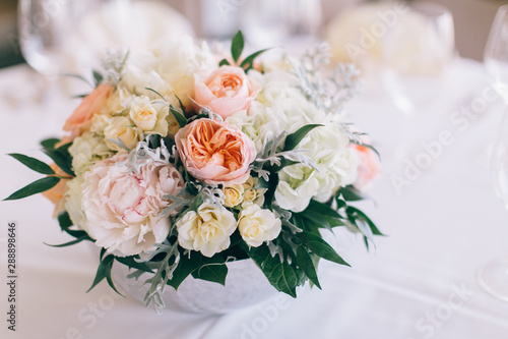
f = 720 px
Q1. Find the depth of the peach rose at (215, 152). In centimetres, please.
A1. 68.4

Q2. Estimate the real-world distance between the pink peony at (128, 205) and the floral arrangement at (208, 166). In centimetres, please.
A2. 8.4

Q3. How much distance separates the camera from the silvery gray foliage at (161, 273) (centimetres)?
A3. 68.5

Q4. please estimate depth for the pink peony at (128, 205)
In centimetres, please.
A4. 67.5

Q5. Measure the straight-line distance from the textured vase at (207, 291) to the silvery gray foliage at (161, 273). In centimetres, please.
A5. 7.3

